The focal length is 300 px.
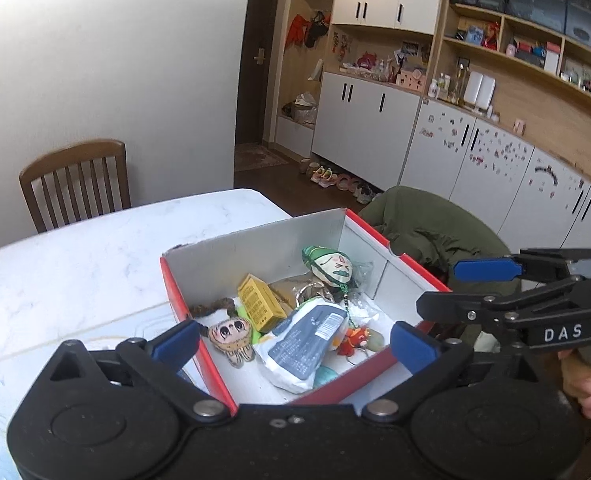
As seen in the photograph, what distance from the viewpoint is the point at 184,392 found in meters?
0.061

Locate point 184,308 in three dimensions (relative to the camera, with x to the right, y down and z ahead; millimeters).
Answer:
(-103, 62, 254)

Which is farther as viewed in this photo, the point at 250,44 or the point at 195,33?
the point at 250,44

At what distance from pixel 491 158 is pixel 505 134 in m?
0.182

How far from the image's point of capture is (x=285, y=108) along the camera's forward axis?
2.886 m

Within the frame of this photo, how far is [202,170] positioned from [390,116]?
54.57 inches

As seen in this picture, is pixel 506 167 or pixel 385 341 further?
pixel 506 167

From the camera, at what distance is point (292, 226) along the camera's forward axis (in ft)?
1.325

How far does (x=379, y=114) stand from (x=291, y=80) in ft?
4.168

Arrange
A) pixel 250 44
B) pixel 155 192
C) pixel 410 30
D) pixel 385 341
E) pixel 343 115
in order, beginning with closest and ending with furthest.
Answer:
1. pixel 385 341
2. pixel 155 192
3. pixel 410 30
4. pixel 343 115
5. pixel 250 44

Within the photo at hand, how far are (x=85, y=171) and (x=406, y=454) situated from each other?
4.103 feet

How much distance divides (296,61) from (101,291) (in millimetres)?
3040

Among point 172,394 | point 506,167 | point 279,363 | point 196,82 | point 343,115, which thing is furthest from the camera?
point 343,115

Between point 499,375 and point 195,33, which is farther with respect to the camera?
point 195,33

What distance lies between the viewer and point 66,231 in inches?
18.79

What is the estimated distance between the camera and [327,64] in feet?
7.497

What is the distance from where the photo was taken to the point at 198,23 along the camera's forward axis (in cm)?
92.5

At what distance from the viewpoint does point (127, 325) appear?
34.1 centimetres

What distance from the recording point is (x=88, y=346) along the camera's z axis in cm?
29.9

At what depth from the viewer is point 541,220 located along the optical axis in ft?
4.074

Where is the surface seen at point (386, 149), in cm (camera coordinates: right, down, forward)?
(66.7, -67.8, 204.7)

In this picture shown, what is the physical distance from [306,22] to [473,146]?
217.3cm

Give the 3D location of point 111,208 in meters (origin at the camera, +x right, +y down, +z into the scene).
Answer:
(-0.746, -0.138, 1.029)
